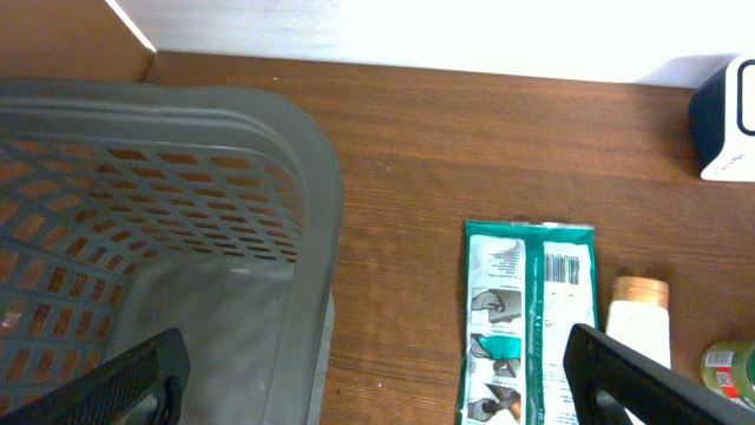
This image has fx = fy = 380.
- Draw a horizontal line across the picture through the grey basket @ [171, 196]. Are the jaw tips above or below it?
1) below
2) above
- 1)
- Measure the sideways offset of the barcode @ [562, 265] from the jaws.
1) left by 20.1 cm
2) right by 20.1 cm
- 2)
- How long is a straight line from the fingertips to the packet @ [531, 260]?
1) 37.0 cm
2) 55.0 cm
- 1)
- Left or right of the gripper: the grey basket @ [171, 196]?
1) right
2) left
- 2)
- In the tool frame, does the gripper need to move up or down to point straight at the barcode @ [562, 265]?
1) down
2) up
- 1)
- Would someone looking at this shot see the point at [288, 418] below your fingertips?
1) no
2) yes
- 2)
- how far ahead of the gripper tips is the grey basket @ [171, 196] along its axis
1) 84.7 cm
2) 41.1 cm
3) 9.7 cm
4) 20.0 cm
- 4)
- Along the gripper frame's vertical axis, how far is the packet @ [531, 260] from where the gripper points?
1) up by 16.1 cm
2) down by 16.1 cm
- 2)
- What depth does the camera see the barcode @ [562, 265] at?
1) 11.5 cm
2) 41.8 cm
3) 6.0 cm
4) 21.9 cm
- 2)
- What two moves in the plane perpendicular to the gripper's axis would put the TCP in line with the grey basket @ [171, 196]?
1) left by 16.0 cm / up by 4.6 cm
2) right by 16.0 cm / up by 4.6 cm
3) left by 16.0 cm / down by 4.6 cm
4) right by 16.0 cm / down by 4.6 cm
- 3)
